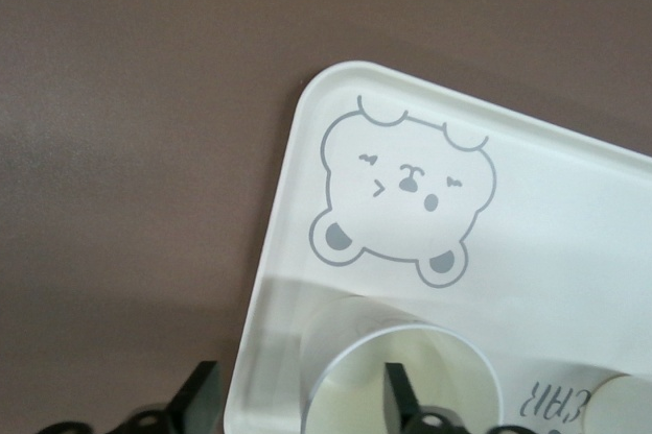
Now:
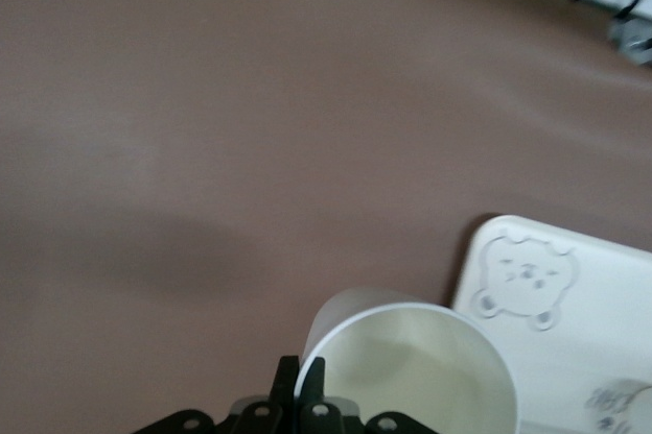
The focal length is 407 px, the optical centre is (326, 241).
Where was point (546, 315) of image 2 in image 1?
[448, 259]
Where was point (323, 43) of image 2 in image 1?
out of view
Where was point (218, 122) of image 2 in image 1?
out of view
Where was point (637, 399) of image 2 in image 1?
[597, 397]
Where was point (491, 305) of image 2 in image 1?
[345, 241]
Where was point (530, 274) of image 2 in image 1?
[413, 185]
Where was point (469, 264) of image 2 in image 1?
[297, 163]
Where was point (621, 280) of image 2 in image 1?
[570, 196]
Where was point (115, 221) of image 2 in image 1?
out of view
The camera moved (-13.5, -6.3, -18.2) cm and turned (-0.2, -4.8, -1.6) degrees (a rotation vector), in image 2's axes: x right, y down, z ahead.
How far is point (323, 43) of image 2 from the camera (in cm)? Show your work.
Match in image 1: out of view, so can't triangulate
Depth ~ 35.8 cm
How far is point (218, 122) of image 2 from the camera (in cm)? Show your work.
Match in image 1: out of view, so can't triangulate
Depth ~ 35.7 cm
